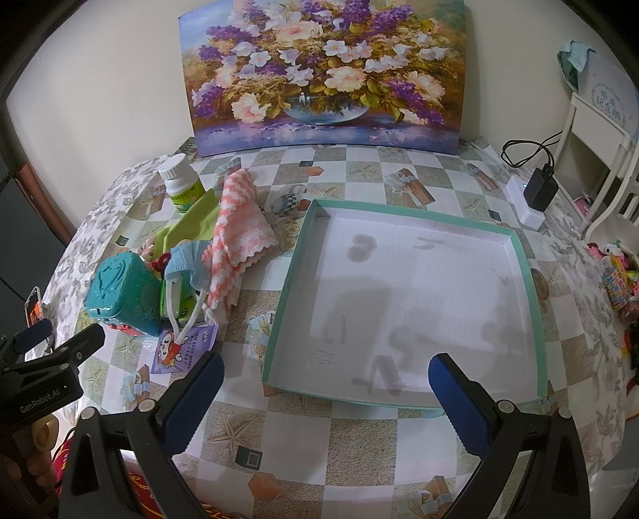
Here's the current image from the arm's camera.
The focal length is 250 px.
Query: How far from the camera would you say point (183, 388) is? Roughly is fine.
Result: 7 cm.
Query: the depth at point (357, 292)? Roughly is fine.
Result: Depth: 27 cm.
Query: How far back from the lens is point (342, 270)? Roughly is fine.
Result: About 28 cm.
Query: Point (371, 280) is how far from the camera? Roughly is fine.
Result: It's roughly 27 cm from the lens.
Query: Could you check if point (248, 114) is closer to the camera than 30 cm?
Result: No
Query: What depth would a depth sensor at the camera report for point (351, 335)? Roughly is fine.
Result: Around 24 cm.
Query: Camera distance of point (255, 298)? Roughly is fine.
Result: Looks like 28 cm.
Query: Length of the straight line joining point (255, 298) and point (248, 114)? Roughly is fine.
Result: Around 41 cm, point to point.
